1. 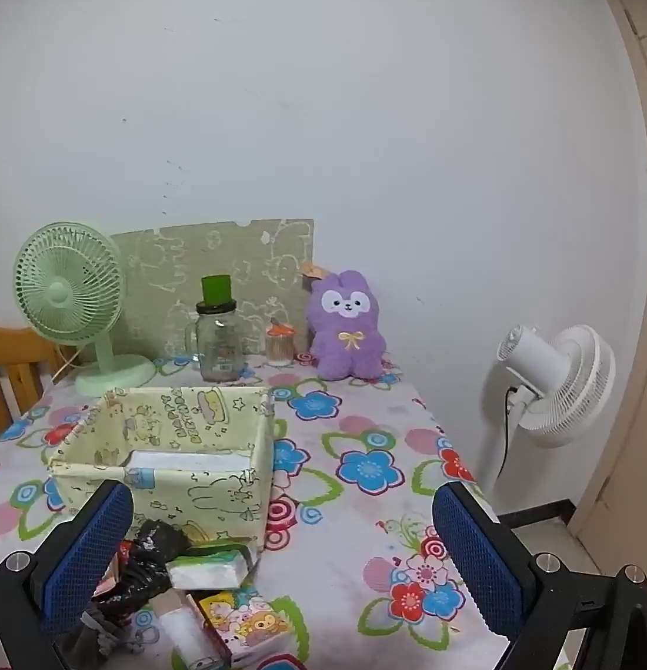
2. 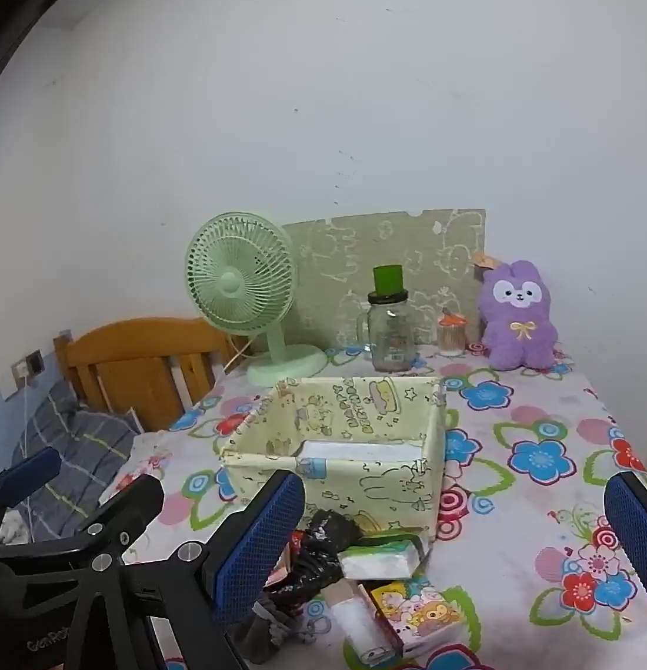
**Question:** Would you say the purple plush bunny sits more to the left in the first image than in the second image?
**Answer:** yes

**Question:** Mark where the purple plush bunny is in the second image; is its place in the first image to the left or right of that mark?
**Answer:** left

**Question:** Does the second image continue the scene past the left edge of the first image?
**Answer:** yes

